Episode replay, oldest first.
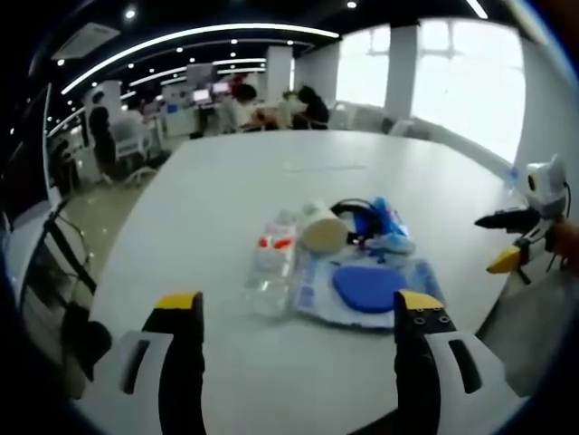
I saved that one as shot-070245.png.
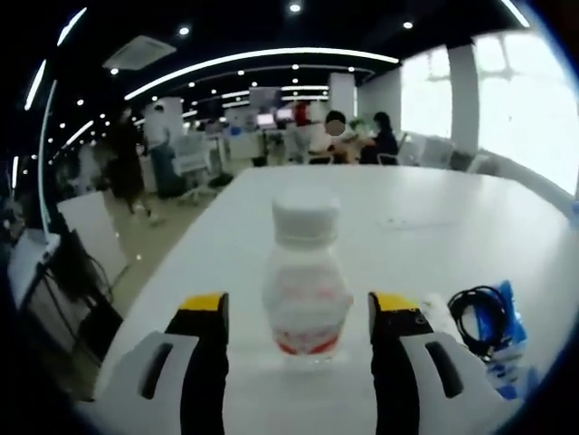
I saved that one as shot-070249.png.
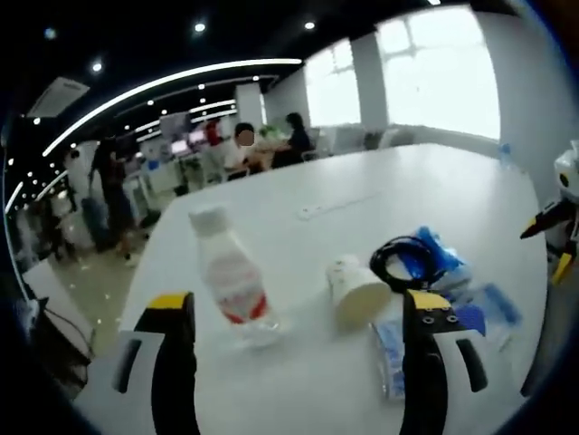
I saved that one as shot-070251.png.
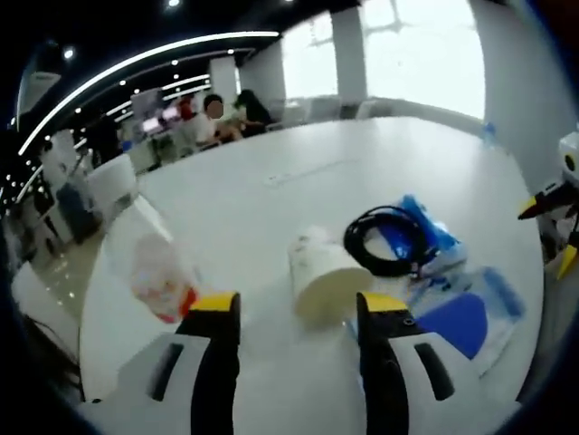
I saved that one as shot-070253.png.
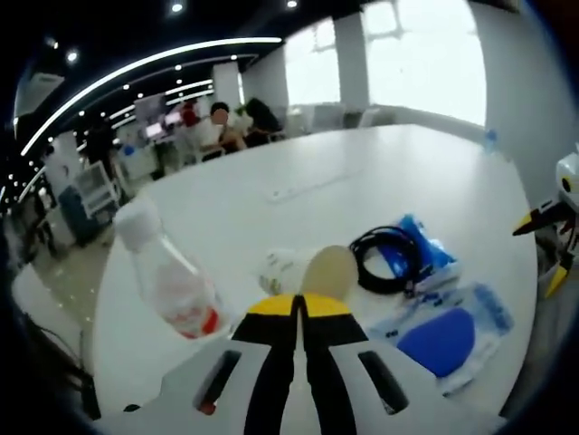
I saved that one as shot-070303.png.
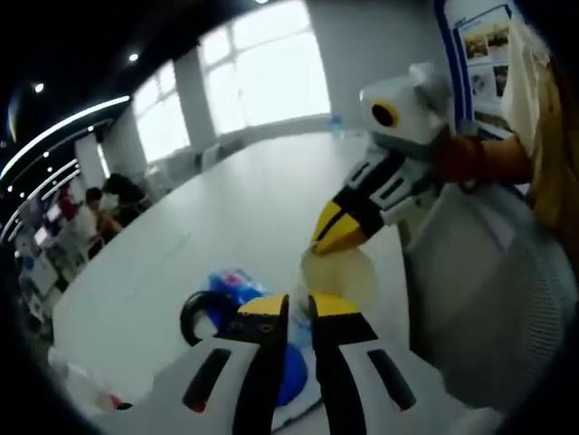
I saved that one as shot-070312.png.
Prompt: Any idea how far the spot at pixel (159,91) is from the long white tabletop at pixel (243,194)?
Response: Around 3.77 m.

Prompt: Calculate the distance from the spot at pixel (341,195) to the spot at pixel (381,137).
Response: Around 0.07 m.

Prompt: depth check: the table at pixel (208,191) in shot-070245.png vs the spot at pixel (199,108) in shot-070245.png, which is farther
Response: The spot at pixel (199,108) in shot-070245.png.

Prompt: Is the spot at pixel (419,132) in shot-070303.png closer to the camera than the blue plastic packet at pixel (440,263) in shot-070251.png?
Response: No.

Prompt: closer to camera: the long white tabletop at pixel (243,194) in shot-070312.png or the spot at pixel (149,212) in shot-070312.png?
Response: The long white tabletop at pixel (243,194) in shot-070312.png.

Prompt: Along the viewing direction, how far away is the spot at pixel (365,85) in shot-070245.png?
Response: Around 3.05 m.

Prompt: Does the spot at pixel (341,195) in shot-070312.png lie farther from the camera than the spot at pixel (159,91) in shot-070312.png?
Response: No.

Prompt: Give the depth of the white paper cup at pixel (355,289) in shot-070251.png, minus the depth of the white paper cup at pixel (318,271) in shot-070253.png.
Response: 0.04 m.

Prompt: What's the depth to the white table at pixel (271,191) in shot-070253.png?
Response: Around 0.39 m.

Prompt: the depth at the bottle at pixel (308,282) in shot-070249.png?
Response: Around 0.09 m.

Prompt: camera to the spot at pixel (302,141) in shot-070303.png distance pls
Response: Around 0.96 m.

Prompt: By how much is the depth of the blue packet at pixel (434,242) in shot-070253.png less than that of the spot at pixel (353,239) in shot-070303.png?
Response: 0.11 m.

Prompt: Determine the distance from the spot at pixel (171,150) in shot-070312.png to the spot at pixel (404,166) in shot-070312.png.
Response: Around 4.06 m.

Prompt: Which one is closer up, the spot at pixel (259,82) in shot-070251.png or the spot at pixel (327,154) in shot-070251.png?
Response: The spot at pixel (327,154) in shot-070251.png.

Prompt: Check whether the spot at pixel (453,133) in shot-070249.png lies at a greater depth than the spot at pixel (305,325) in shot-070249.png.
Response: Yes.

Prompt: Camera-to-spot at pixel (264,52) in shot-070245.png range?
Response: Around 4.27 m.

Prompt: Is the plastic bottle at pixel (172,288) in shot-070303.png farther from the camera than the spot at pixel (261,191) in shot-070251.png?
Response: No.

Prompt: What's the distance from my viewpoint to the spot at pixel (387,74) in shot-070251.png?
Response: Around 2.19 m.

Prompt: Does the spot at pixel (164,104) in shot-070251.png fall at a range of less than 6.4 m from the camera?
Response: Yes.

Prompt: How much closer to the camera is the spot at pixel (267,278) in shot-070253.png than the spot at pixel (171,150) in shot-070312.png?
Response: 2.84 m.

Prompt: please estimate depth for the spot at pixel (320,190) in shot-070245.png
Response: Around 0.47 m.

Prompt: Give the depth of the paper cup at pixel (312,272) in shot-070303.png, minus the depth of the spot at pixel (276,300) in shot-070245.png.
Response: -0.08 m.

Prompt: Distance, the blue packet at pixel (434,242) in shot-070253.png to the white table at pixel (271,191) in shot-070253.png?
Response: Around 0.31 m.

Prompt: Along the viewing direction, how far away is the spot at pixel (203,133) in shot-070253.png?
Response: Around 1.90 m.

